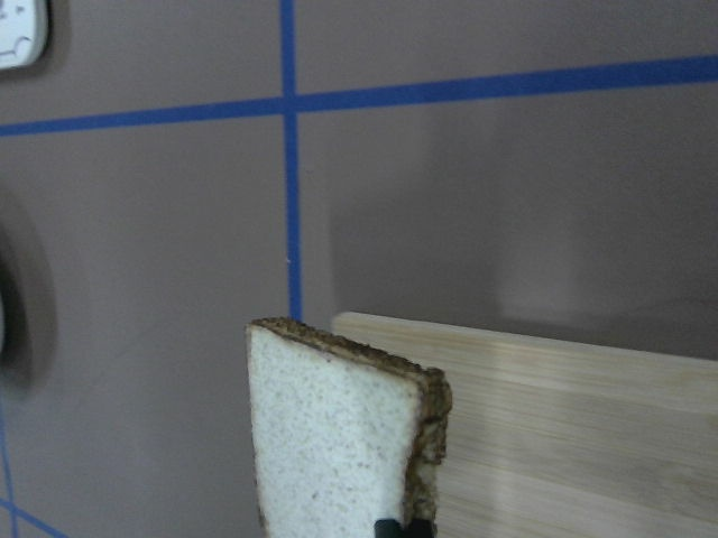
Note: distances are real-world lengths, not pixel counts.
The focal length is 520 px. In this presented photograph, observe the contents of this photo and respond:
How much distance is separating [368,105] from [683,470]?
0.235 meters

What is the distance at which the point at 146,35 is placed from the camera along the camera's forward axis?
36.9cm

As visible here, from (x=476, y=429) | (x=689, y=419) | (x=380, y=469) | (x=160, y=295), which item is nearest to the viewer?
(x=380, y=469)

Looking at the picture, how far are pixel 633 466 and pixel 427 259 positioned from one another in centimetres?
13.9

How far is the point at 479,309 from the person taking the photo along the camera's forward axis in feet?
0.911

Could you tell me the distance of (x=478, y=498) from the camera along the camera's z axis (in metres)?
0.276

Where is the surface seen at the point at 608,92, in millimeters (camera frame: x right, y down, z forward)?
(111, -78, 232)

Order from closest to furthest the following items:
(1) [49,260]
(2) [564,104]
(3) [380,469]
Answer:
(3) [380,469], (2) [564,104], (1) [49,260]

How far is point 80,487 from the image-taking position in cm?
50.0

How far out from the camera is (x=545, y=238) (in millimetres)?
255

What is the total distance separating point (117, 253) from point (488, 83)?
32.1 cm

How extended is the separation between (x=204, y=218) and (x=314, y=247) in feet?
0.322

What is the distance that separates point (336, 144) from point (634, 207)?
0.164 meters

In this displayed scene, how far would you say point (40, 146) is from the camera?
44.5 centimetres

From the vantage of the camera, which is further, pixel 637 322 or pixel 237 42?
pixel 237 42

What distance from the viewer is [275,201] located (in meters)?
0.339

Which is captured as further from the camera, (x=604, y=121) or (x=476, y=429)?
(x=476, y=429)

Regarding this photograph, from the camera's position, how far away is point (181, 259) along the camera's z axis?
39.3 centimetres

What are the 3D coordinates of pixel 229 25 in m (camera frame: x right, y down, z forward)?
(-0.084, -0.156, 0.334)

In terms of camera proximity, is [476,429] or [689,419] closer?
[689,419]

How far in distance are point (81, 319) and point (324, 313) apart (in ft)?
0.843

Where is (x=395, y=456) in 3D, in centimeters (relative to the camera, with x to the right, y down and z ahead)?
(1.0, 5.4, 14.9)

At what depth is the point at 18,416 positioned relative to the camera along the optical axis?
53.9 centimetres
